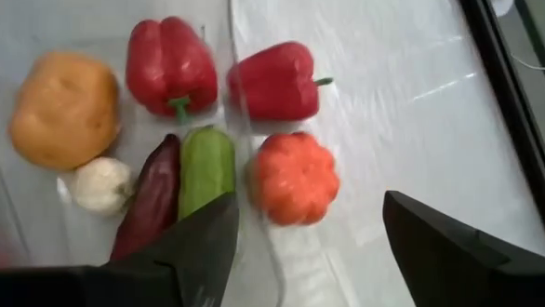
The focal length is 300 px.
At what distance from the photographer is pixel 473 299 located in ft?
0.204

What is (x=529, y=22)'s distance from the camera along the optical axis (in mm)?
1549

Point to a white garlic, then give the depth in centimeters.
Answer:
(99,184), 22.9 centimeters

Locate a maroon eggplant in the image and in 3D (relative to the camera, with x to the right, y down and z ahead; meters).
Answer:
(150,201), at (-0.094, 0.037, 0.236)

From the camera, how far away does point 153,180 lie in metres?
0.240

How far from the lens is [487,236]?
2.75 inches

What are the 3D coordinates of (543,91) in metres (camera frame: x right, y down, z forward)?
(1.376, -0.314, 1.485)

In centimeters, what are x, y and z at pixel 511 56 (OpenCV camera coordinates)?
(28.1, -11.4, 34.6)

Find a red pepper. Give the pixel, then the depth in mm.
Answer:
[168, 64], 226 mm

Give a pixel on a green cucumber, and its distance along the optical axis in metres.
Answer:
(206, 166), 0.241 metres

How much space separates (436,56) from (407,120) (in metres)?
0.090

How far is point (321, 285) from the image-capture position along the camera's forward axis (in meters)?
0.290

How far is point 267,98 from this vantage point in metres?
0.243

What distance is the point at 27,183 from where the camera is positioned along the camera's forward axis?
0.260m

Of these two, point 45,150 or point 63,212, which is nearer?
point 45,150

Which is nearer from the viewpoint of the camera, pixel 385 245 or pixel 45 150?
pixel 45 150

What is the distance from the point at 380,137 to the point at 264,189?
0.157m

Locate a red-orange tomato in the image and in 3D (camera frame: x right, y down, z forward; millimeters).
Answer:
(294, 179), at (17, 20, 231)

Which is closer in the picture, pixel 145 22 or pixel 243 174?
pixel 145 22

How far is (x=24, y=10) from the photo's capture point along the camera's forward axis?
0.278 meters

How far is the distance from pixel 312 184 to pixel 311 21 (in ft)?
0.622

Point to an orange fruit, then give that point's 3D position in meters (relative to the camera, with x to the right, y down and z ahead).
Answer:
(65, 108), at (-0.144, -0.031, 0.213)

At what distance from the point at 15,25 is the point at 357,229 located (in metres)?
0.369
